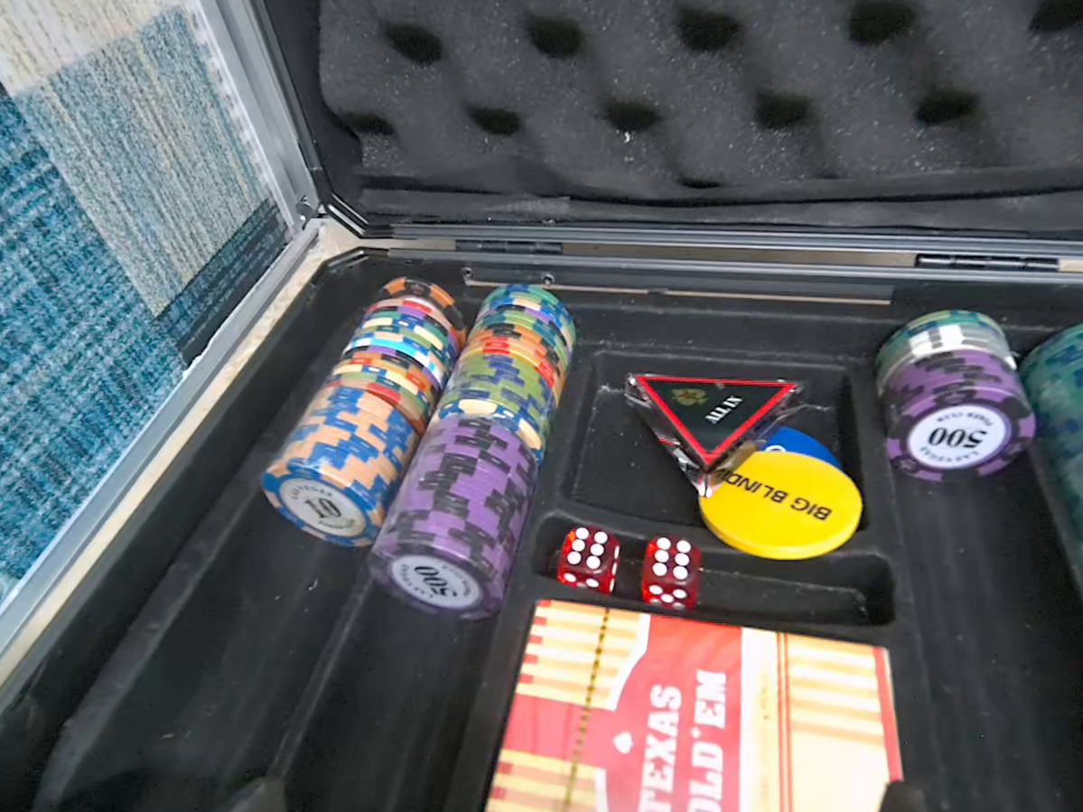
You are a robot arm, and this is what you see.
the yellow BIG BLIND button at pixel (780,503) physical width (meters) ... 0.040
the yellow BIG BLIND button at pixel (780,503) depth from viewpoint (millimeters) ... 180
